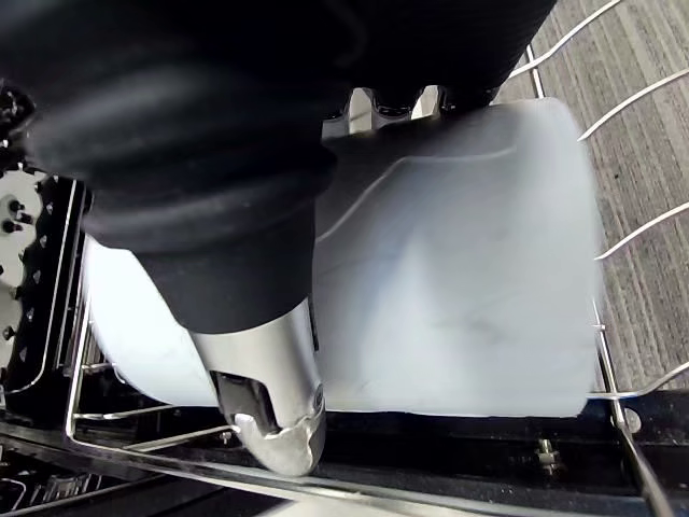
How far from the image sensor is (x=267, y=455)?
0.08 meters

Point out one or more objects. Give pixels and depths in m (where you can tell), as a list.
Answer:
- rack wires [628, 239]
- cup [463, 269]: 0.076 m

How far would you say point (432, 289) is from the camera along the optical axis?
0.08 m

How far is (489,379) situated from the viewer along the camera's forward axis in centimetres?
7.8

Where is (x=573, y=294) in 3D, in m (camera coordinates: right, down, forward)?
(0.055, 0.005, 0.075)

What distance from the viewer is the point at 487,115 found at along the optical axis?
0.08m

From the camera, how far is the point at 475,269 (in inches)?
3.00

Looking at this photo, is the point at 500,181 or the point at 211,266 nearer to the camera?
the point at 211,266

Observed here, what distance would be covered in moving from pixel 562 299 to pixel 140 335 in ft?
0.37

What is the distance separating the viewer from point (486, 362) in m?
0.08

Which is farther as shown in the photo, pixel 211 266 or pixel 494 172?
pixel 494 172

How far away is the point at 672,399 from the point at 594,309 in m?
0.06

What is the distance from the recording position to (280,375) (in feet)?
0.22

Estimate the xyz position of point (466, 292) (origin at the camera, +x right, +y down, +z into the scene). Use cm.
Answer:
(3.1, 0.5, 7.7)

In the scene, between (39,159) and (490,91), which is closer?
(39,159)

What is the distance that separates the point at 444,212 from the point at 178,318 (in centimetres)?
6.3

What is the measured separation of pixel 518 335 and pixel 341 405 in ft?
0.16

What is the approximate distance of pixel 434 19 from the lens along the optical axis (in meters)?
0.05
